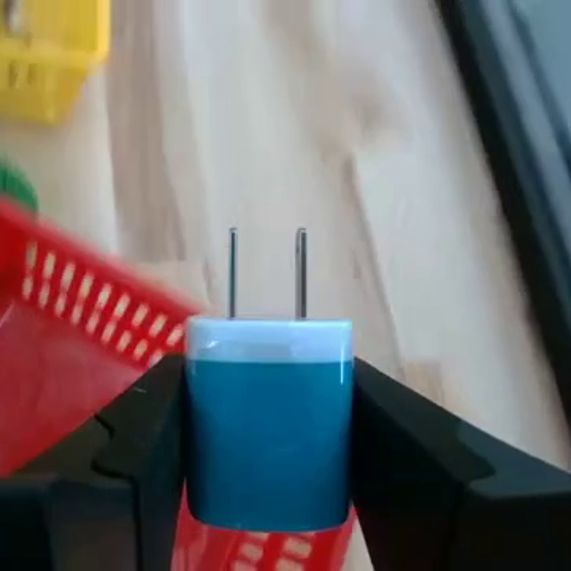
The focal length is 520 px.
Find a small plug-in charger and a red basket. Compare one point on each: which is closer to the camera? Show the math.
Small plug-in charger: pixel (270, 367), depth ≈ 8.1 cm
Red basket: pixel (16, 311), depth ≈ 19.8 cm
Comparison: 8.1 < 19.8
Closer: small plug-in charger
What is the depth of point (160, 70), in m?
0.263
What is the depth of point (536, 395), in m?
0.270
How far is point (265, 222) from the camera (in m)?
0.253
